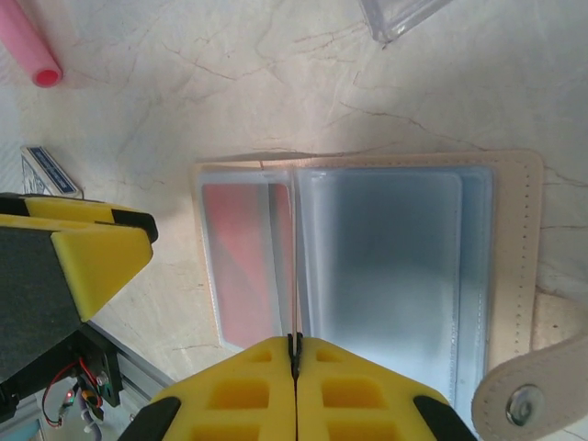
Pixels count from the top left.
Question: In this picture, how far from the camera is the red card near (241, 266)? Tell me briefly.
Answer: Close to 7.1 in.

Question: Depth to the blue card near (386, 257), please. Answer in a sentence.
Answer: I'd say 5.2 in.

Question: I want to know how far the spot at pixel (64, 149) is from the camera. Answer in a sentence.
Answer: The spot at pixel (64, 149) sits about 12.3 in away.

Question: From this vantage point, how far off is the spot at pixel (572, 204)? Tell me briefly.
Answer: Somewhere near 3.8 in.

